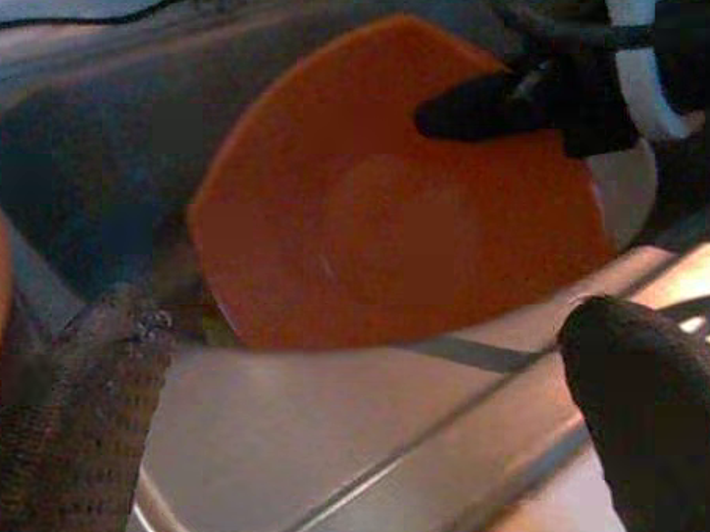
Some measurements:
Question: Is the spot at (154, 33) in excess of 20 centimeters from the lens? (yes/no)
Answer: Yes

Question: What depth would a depth sensor at the camera report for the tilted plate at (380, 201), in cm?
Answer: About 35.0 centimeters

Question: Could you figure out which of the spot at (281, 504) and the spot at (390, 138) is farther away?
Answer: The spot at (390, 138)

Question: How far away does the spot at (264, 145) sit from the point where this was shot, in cm?
Answer: About 33.0 centimeters

Question: Estimate the true distance between the tilted plate at (380, 201) and the spot at (281, 504). (in cm)
Answer: About 23.8 centimeters

Question: Depth to the spot at (534, 353), please. (in cm)
Answer: About 15.8 centimeters

Question: Estimate how far from the lens the spot at (217, 272) is. (in cm)
Answer: About 33.4 centimeters

